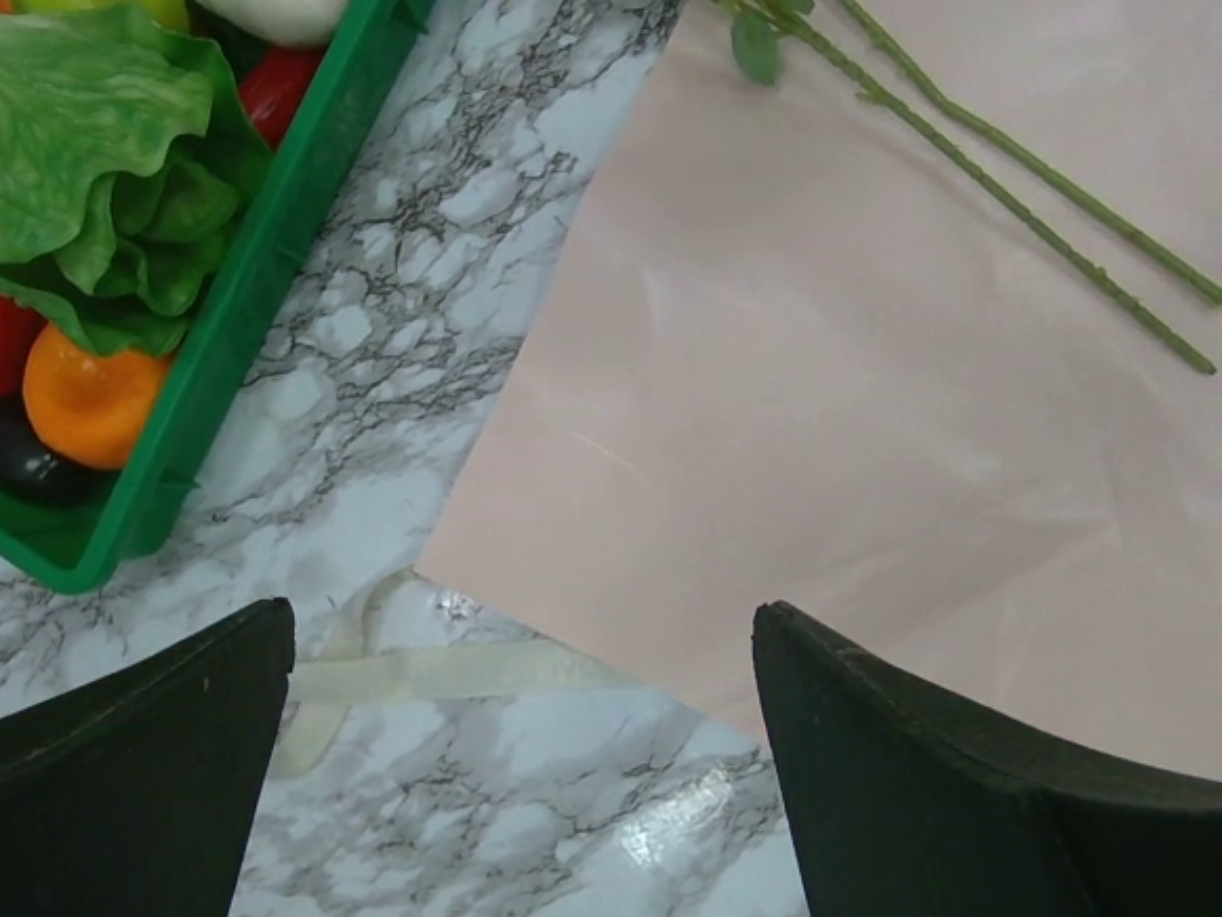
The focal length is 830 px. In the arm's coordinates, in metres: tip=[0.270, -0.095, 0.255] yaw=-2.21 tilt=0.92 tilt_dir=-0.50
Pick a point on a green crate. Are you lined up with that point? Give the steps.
Green crate: pixel (74, 547)
Where the gripper would land if lowered straight down: (636, 573)
Gap right in the image ≈ -0.269 m
Gap up in the image ≈ 0.013 m
Image right, in the arm's axes = (cos(yaw), sin(yaw)) = (cos(-2.21), sin(-2.21)) = (-0.597, -0.803)
Image up, in the arm's axes = (-sin(yaw), cos(yaw)) = (0.803, -0.597)
Move = gap right × image right + gap up × image up = -0.269 × (-0.597, -0.803) + 0.013 × (0.803, -0.597) = (0.171, 0.208) m
New position = tip + move = (0.270, -0.095) + (0.171, 0.208) = (0.441, 0.113) m
Distance to move = √(0.171² + 0.208²) = 0.269 m
Lined up (within 0.02 m)? 0.269 ≥ 0.02, so no
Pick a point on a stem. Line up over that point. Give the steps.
Stem: pixel (882, 41)
Where the gripper would land if lowered straight down: (636, 573)
Gap right in the image ≈ 0.113 m
Gap up in the image ≈ 0.234 m
Image right, in the arm's axes = (cos(yaw), sin(yaw)) = (cos(-2.21), sin(-2.21)) = (-0.597, -0.803)
Image up, in the arm's axes = (-sin(yaw), cos(yaw)) = (0.803, -0.597)
Move = gap right × image right + gap up × image up = 0.113 × (-0.597, -0.803) + 0.234 × (0.803, -0.597) = (0.120, -0.230) m
New position = tip + move = (0.270, -0.095) + (0.120, -0.230) = (0.390, -0.325) m
Distance to move = √(0.120² + (-0.230)²) = 0.259 m
Lined up to begin with (within 0.02 m)? 0.259 ≥ 0.02, so no
